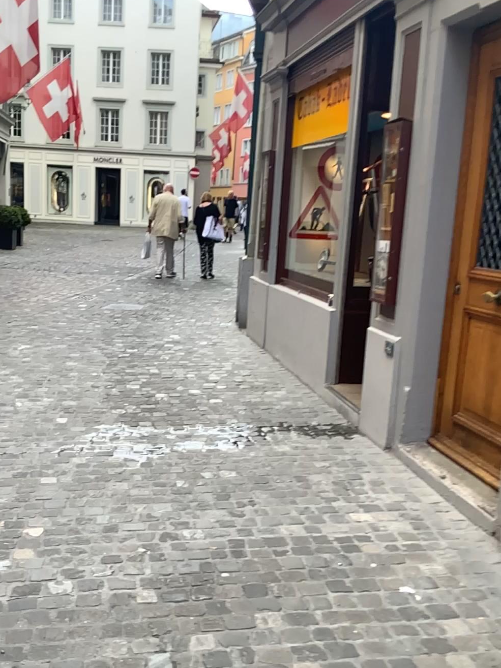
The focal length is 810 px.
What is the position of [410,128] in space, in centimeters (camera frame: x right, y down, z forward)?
(87, -113, 456)

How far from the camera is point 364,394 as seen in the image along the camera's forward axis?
4864 millimetres

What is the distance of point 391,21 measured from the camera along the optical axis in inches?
193

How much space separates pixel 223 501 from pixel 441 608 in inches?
49.3

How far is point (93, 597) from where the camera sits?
2847mm

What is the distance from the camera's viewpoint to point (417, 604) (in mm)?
2884

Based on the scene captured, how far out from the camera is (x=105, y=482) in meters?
3.97

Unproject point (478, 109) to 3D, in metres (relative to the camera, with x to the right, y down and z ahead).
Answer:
(1.16, -1.14, 4.26)

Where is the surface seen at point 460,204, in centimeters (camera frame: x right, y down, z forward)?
(110, -68, 438)

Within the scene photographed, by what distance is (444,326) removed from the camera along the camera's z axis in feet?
14.8

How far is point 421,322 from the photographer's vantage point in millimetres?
4506

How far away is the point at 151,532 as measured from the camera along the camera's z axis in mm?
3433

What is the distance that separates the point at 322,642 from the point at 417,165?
2713 millimetres

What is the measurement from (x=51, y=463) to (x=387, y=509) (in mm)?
1741

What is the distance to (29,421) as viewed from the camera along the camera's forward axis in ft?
16.0
